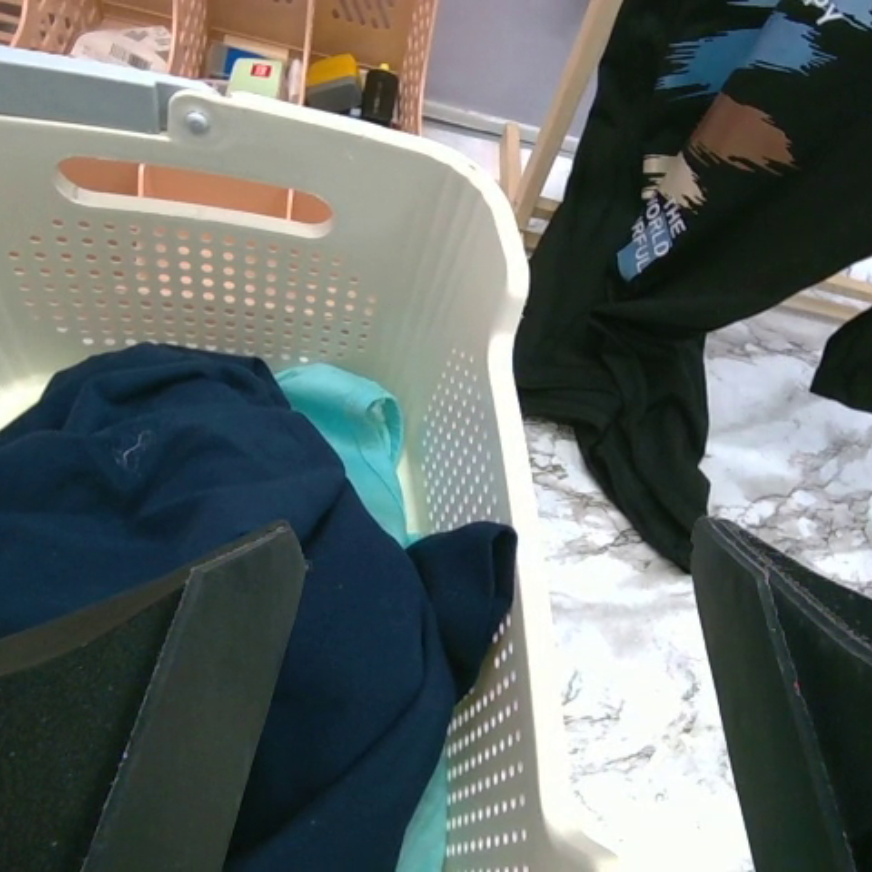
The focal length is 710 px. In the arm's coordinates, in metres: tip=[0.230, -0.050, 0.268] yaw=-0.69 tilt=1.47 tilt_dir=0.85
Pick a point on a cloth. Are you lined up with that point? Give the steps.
Cloth: at (771, 144)
Going straight down, the gripper lands at: (401, 679)
Gap right in the picture ≈ 0.176 m
Gap up in the picture ≈ 0.306 m
Picture right, in the arm's axes = (cos(yaw), sin(yaw)) = (cos(-0.69), sin(-0.69)) = (0.771, -0.637)
Picture up, in the arm's axes = (-sin(yaw), cos(yaw)) = (0.637, 0.771)
Move = gap right × picture right + gap up × picture up = 0.176 × (0.771, -0.637) + 0.306 × (0.637, 0.771) = (0.331, 0.124) m
Target = tip + move = (0.230, -0.050) + (0.331, 0.124) = (0.561, 0.074) m
Distance to move = √(0.331² + 0.124²) = 0.353 m
Lined up (within 0.02 m)? 0.353 ≥ 0.02, so no
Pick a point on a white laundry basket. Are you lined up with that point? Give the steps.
White laundry basket: at (404, 289)
Going straight down, the gripper lands at: (401, 679)
Gap right in the picture ≈ -0.013 m
Gap up in the picture ≈ 0.209 m
Picture right, in the arm's axes = (cos(yaw), sin(yaw)) = (cos(-0.69), sin(-0.69)) = (0.771, -0.637)
Picture up, in the arm's axes = (-sin(yaw), cos(yaw)) = (0.637, 0.771)
Move = gap right × picture right + gap up × picture up = -0.013 × (0.771, -0.637) + 0.209 × (0.637, 0.771) = (0.123, 0.169) m
Target = tip + move = (0.230, -0.050) + (0.123, 0.169) = (0.353, 0.119) m
Distance to move = √(0.123² + 0.169²) = 0.209 m
Lined up (within 0.02 m)? 0.209 ≥ 0.02, so no
